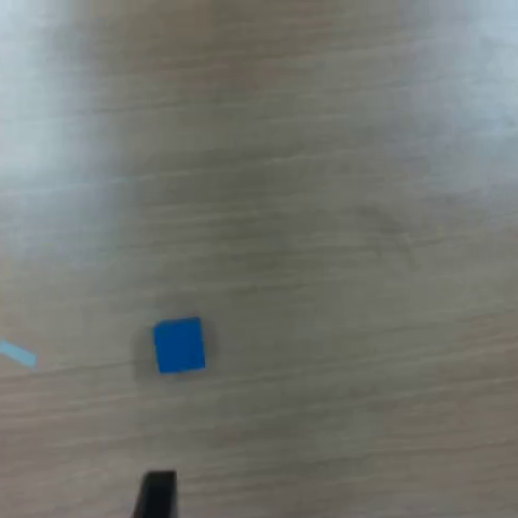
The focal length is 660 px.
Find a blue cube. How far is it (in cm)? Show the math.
Position in the image: (179, 344)
Edge pixels: (175, 319), (182, 371)
Span in pixels = √((182 − 175)² + (371 − 319)²) = 52 px
Physical span ≈ 2.9 cm
Distance from the camera = focal length × physical span / span in pixels = 660 × 2.9 / 52 = 36.8 cm
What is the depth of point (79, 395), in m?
0.383
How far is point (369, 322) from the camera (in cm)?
38.6
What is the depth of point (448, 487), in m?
0.394
